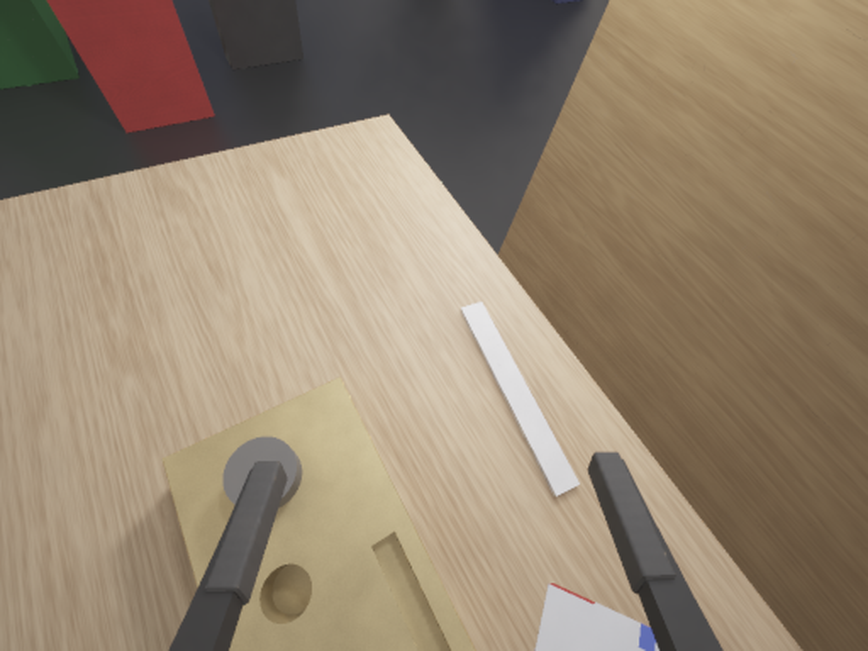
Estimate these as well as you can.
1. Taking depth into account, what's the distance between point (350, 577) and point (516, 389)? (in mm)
153
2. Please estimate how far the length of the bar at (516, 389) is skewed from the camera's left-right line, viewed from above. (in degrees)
67
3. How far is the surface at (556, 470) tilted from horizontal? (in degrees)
1
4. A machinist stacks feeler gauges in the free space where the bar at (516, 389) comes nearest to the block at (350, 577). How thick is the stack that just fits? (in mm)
89
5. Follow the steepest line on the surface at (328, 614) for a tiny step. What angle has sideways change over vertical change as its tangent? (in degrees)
90
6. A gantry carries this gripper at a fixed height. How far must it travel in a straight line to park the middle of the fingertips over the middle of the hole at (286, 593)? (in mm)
65
